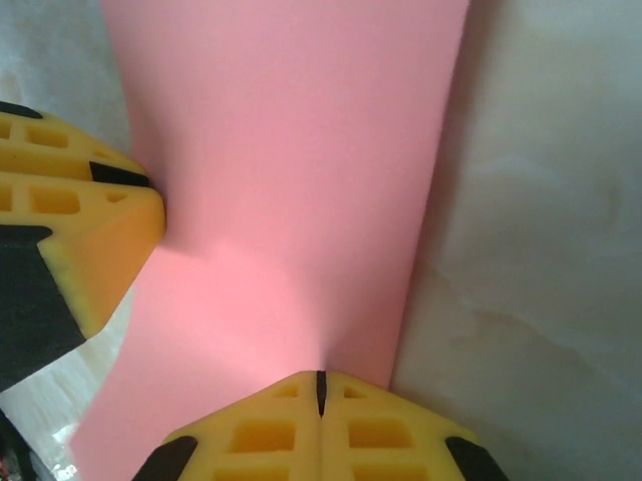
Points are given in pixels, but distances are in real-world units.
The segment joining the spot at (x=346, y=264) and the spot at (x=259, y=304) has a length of 1.3 in.
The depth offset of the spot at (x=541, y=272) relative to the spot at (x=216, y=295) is -2.1 in.
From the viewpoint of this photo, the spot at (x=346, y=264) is 3.3 in away.
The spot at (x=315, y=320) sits 3.6 in from the camera.
